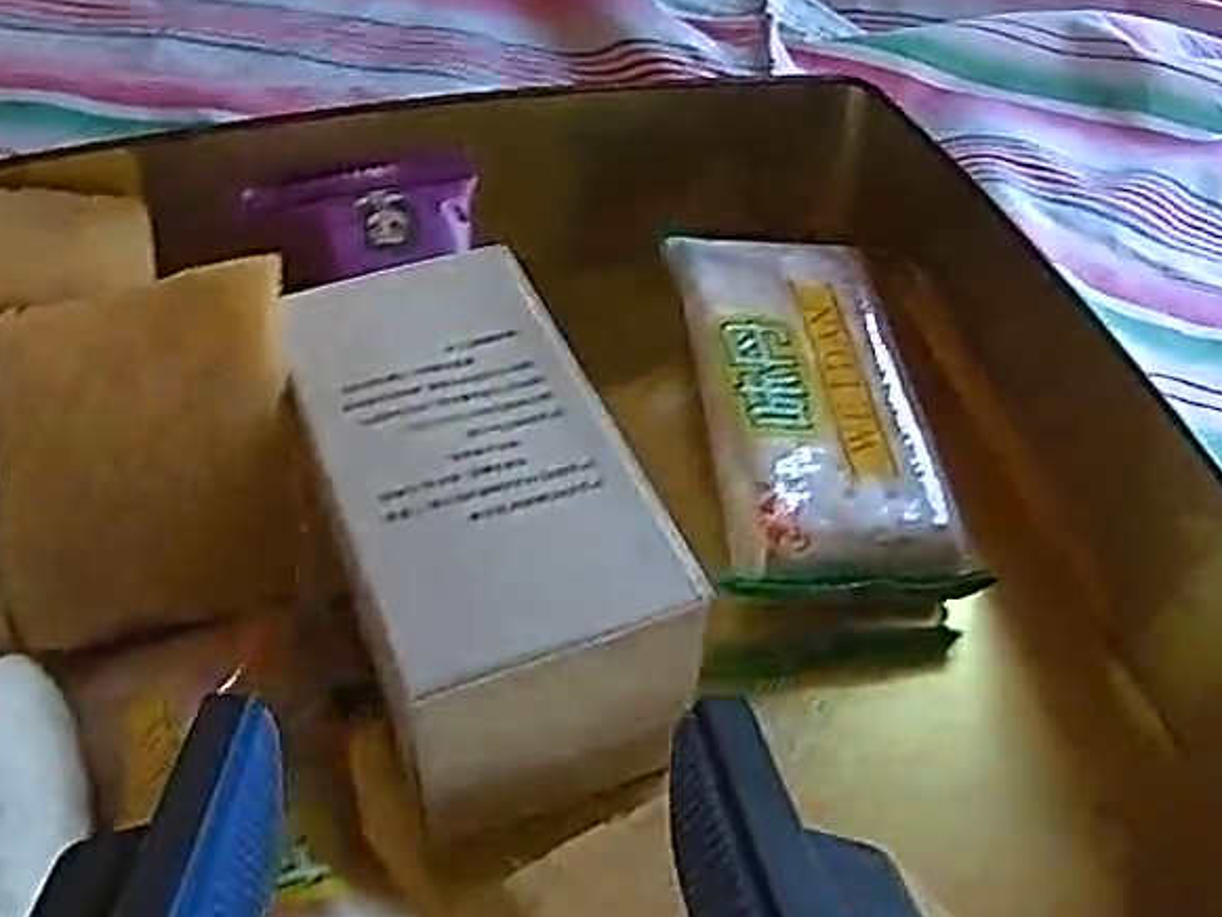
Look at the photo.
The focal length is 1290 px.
distance the white box seen at (503, 518) to the gold tin seen at (1115, 495): 14.6 centimetres
camera range to the gold tin: 25.9 centimetres
closest between the white box and the wrapped snack bar: the white box
the white box max extent: 10.6 centimetres
width of the white box: 5.2 centimetres
